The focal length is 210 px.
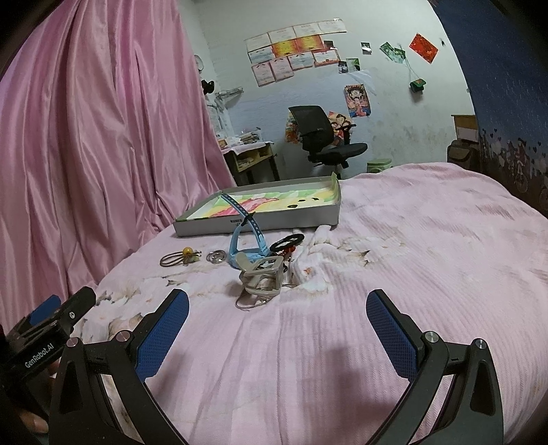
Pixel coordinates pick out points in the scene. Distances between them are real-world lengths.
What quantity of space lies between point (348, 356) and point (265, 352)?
2.41 inches

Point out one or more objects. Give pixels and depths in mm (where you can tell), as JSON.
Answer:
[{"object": "blue watch", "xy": [247, 247]}, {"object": "pink flowery bedspread", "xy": [394, 240], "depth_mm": 251}, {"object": "flat grey box", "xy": [260, 224]}]

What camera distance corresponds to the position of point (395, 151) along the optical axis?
6.266 ft

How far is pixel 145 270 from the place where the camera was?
0.953 feet

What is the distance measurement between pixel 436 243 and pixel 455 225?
0.237ft

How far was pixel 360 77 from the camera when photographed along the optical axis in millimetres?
1641

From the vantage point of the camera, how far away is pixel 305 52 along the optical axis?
5.344 feet

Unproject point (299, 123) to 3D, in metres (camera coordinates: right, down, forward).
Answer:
(0.205, -0.959, 1.692)

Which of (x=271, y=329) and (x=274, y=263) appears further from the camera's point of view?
(x=274, y=263)

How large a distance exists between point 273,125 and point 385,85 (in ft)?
4.391

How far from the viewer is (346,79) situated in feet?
5.537

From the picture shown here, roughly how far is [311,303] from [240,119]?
237.0 centimetres

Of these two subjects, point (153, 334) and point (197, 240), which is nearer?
point (153, 334)

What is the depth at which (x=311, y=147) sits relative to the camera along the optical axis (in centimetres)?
175.1

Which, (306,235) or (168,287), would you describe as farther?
(306,235)

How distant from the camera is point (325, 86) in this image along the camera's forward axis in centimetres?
177.7

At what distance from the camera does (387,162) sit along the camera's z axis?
5.876 ft

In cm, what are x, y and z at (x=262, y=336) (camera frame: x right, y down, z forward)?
(-1.1, 8.4, 15.4)
